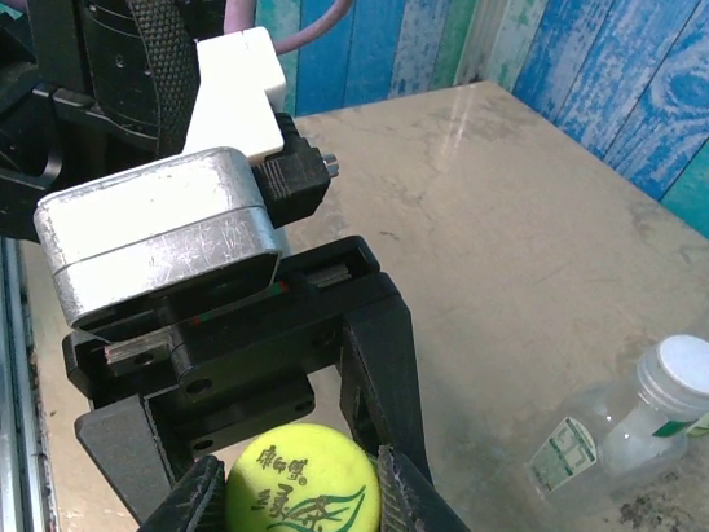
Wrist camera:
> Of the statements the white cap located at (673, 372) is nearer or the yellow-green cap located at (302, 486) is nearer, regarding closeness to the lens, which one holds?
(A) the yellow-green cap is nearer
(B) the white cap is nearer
A
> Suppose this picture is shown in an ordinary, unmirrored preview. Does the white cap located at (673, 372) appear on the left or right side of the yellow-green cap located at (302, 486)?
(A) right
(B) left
A
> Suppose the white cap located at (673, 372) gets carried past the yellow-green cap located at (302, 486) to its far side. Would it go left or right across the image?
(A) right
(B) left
B
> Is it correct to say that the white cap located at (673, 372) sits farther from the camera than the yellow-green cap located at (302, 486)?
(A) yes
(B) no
A
